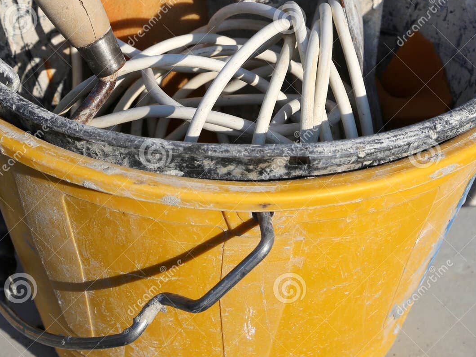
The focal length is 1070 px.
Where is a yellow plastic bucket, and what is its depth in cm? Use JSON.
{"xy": [198, 243], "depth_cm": 50.7}
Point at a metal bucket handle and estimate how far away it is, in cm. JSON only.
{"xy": [146, 311], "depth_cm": 52.4}
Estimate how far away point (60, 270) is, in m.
0.564
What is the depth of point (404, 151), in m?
0.488
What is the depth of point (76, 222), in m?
0.523
